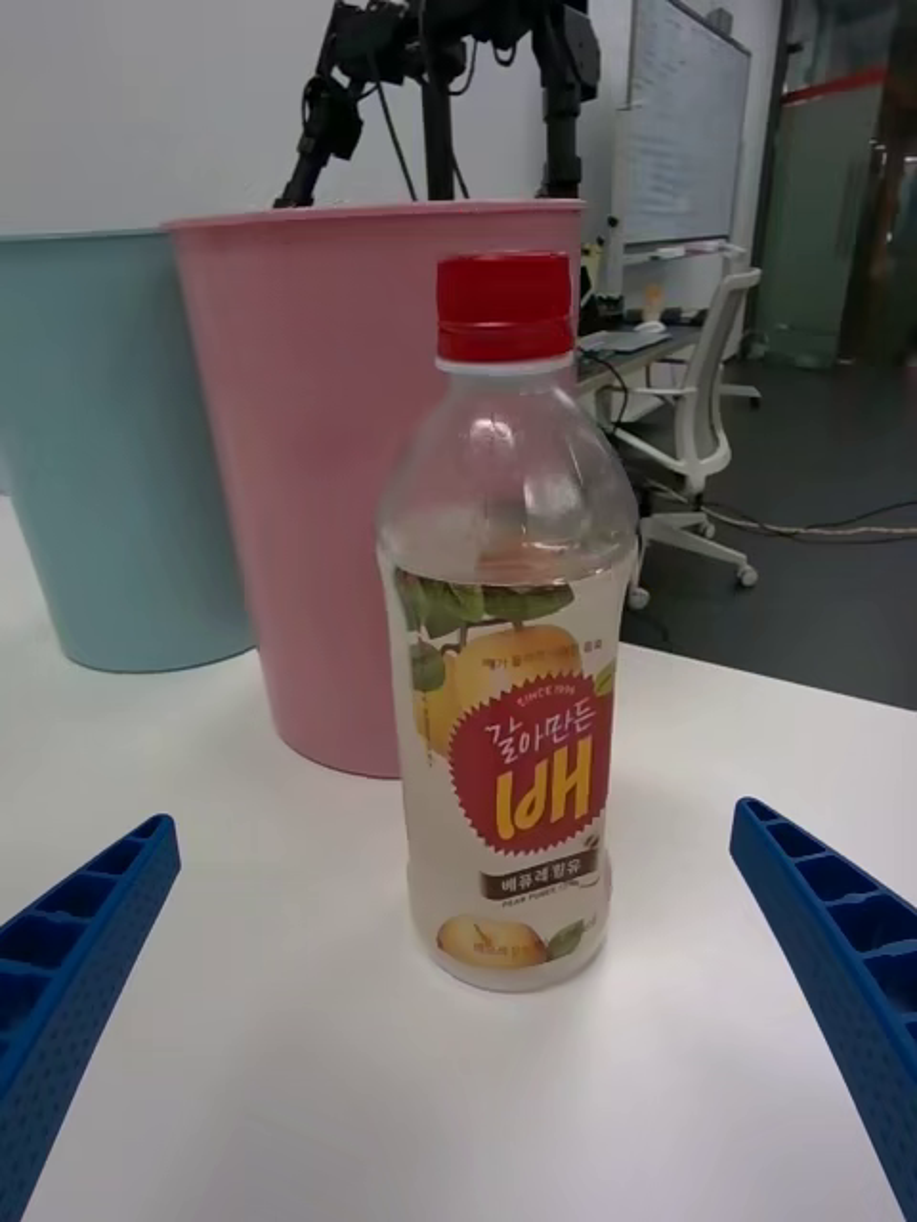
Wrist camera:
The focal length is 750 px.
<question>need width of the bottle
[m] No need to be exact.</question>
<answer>0.06</answer>
